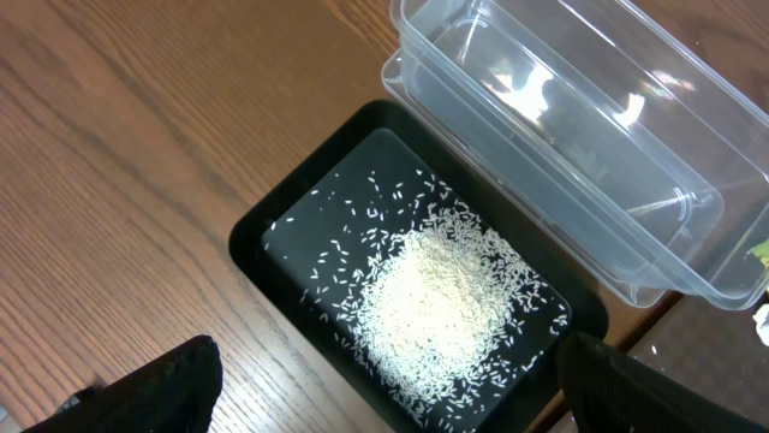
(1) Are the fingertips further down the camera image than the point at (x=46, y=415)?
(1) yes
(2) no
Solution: (2) no
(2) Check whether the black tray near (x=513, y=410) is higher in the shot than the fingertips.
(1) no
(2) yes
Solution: (1) no
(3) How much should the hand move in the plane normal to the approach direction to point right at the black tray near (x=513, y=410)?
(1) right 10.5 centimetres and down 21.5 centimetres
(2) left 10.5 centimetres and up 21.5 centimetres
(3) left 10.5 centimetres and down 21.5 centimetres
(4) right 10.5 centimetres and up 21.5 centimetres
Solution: (1) right 10.5 centimetres and down 21.5 centimetres
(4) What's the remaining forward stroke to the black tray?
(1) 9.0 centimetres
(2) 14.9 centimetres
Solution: (2) 14.9 centimetres
